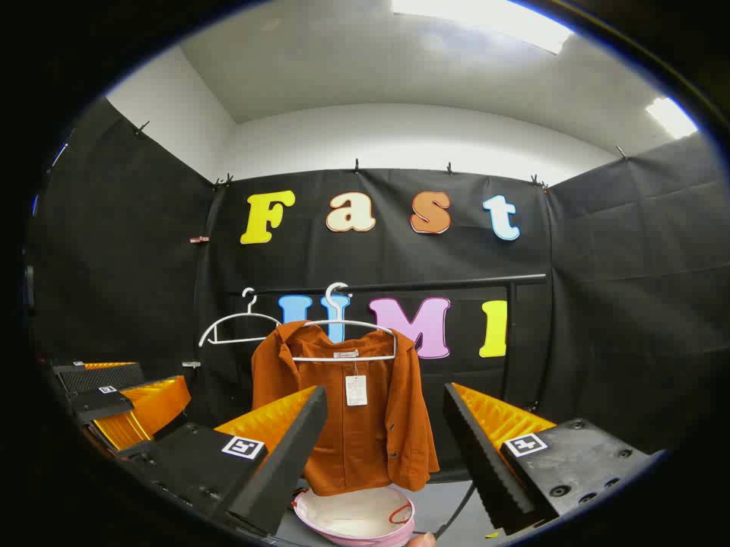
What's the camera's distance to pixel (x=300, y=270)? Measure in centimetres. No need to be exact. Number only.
112

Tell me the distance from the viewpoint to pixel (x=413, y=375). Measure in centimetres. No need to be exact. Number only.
54

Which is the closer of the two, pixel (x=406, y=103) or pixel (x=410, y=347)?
pixel (x=410, y=347)

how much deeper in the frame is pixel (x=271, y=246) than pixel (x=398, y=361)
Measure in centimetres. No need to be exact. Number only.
60

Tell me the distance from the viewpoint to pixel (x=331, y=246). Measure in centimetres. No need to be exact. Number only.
115

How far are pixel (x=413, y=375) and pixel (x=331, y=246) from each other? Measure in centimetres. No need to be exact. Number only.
80

